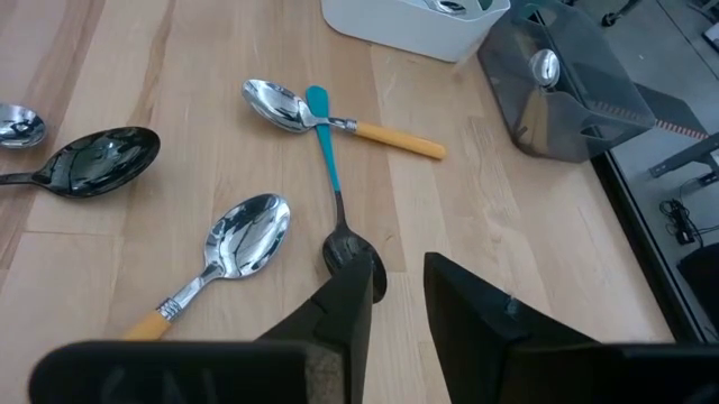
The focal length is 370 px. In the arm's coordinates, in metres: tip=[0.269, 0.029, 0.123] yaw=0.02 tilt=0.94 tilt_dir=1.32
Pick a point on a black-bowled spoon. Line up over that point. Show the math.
Black-bowled spoon: pixel (93, 166)
Spot straight below the gripper: (300, 343)
Offset right in the image ≈ -0.132 m
Offset up in the image ≈ 0.085 m
Image right, in the arm's axes = (cos(yaw), sin(yaw)) = (cos(0.02), sin(0.02)) = (1.000, 0.020)
Image up, in the arm's axes = (-sin(yaw), cos(yaw)) = (-0.020, 1.000)
Move = offset right · image right + offset up · image up = -0.132 · (1.000, 0.020) + 0.085 · (-0.020, 1.000) = (-0.134, 0.082) m
New position = tip + move = (0.269, 0.029) + (-0.134, 0.082) = (0.135, 0.111) m
Distance to move = √((-0.134)² + 0.082²) = 0.157 m
Lined up already (within 0.02 m)? 0.157 ≥ 0.02, so no
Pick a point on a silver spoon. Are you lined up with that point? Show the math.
Silver spoon: pixel (20, 122)
Spot straight below the gripper: (300, 343)
Offset right in the image ≈ -0.178 m
Offset up in the image ≈ 0.109 m
Image right, in the arm's axes = (cos(yaw), sin(yaw)) = (cos(0.02), sin(0.02)) = (1.000, 0.020)
Image up, in the arm's axes = (-sin(yaw), cos(yaw)) = (-0.020, 1.000)
Move = offset right · image right + offset up · image up = -0.178 · (1.000, 0.020) + 0.109 · (-0.020, 1.000) = (-0.180, 0.105) m
New position = tip + move = (0.269, 0.029) + (-0.180, 0.105) = (0.089, 0.134) m
Distance to move = √((-0.180)² + 0.105²) = 0.208 m
Lined up (within 0.02 m)? 0.208 ≥ 0.02, so no
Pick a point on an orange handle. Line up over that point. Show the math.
Orange handle: pixel (383, 135)
Spot straight below the gripper: (300, 343)
Offset right in the image ≈ 0.058 m
Offset up in the image ≈ 0.177 m
Image right, in the arm's axes = (cos(yaw), sin(yaw)) = (cos(0.02), sin(0.02)) = (1.000, 0.020)
Image up, in the arm's axes = (-sin(yaw), cos(yaw)) = (-0.020, 1.000)
Move = offset right · image right + offset up · image up = 0.058 · (1.000, 0.020) + 0.177 · (-0.020, 1.000) = (0.054, 0.178) m
New position = tip + move = (0.269, 0.029) + (0.054, 0.178) = (0.323, 0.207) m
Distance to move = √(0.054² + 0.178²) = 0.186 m
Lined up already (within 0.02 m)? 0.186 ≥ 0.02, so no
